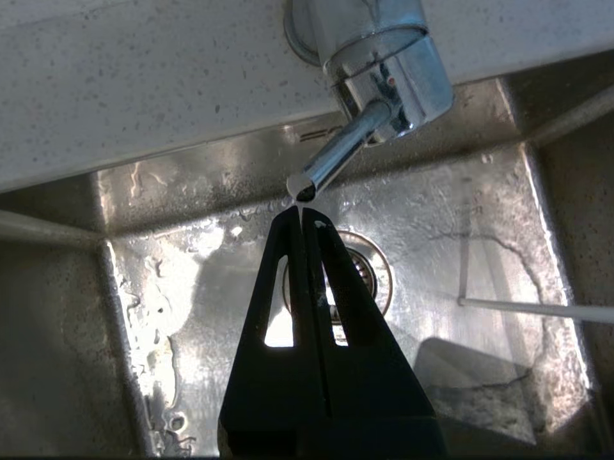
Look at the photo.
Ranking the spot at (x=174, y=59) and the spot at (x=439, y=279) by distance from the camera, which comes out farther?

The spot at (x=439, y=279)

camera distance: the spot at (x=146, y=34) less than the spot at (x=591, y=283)?

Yes

Can you estimate how far the spot at (x=591, y=283) is from the spot at (x=536, y=346) in mm?

86 mm

What distance is the spot at (x=536, y=346) from the camera at in mm?

475 mm

Which is the far one, the spot at (x=385, y=104) or the spot at (x=142, y=217)?

The spot at (x=142, y=217)

Give an estimate of the distance between the spot at (x=385, y=104) and the spot at (x=174, y=59). Answer in mm.

133 mm

